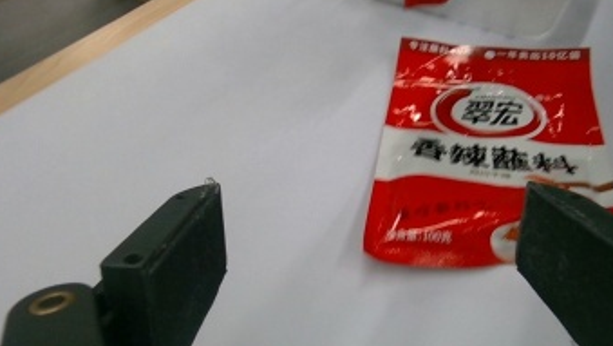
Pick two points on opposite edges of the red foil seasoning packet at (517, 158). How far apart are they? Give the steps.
Actual size ≈ 15.4 cm
Edges: (380, 150), (608, 164)
Size in the image = √((608 - 380)² + (164 - 150)²) = 228 px
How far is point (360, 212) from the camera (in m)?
0.260
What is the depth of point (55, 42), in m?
1.548
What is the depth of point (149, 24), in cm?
46.5
